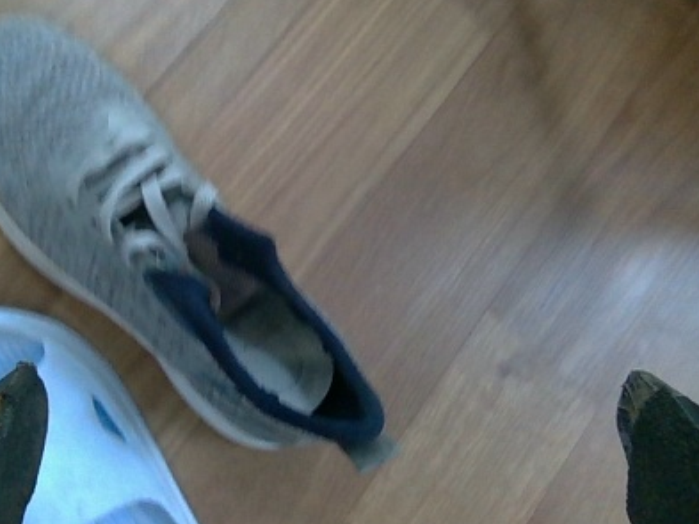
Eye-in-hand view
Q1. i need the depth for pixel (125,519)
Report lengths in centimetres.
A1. Depth: 31.4 cm.

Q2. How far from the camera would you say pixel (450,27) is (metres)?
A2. I'd say 0.446 m.

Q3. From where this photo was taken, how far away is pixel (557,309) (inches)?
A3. Pixel (557,309) sits about 18.0 in away.

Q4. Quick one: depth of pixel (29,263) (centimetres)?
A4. Roughly 33.9 cm from the viewpoint.

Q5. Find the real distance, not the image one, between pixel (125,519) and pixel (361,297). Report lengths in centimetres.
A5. That's roughly 17.5 cm.

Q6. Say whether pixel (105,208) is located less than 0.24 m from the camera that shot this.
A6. nope

